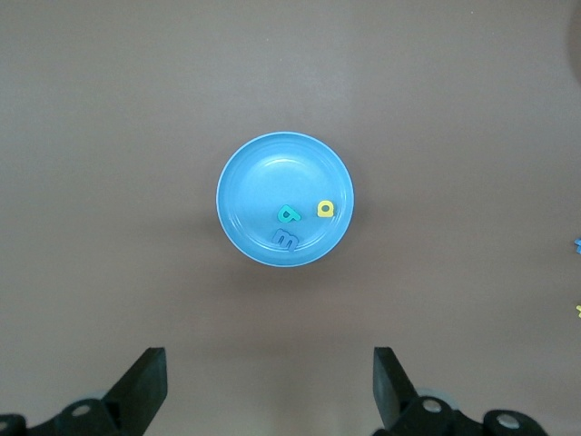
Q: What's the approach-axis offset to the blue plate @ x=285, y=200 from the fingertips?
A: Roughly 37.1 cm.
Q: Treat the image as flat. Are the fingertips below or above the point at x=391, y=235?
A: The fingertips appear below the point at x=391, y=235 in the image.
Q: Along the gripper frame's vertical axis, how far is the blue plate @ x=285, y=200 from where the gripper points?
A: You need 6.2 cm up.
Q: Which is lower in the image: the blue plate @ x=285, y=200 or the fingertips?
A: In the image, the fingertips appear lower than the blue plate @ x=285, y=200.
